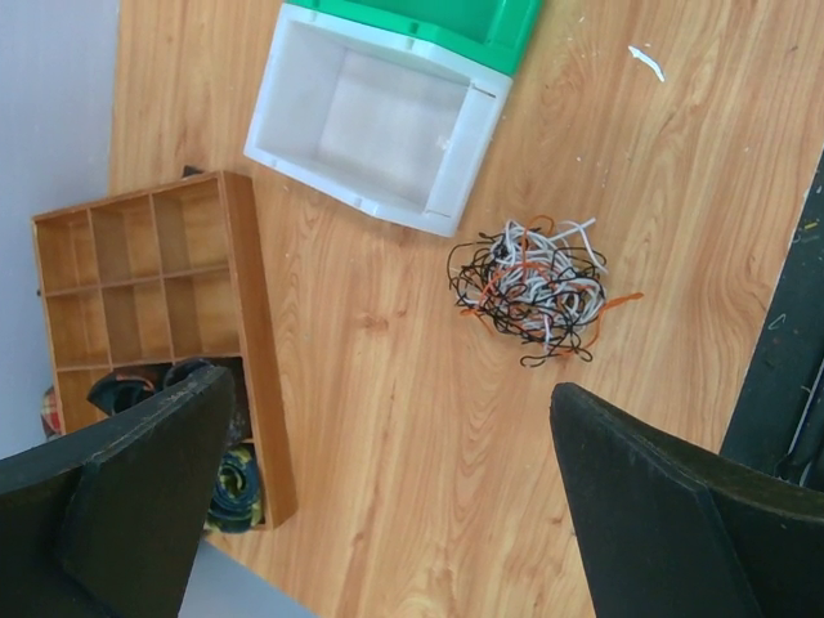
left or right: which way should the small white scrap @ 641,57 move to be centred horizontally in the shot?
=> left
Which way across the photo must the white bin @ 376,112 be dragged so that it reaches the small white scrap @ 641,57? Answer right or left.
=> right
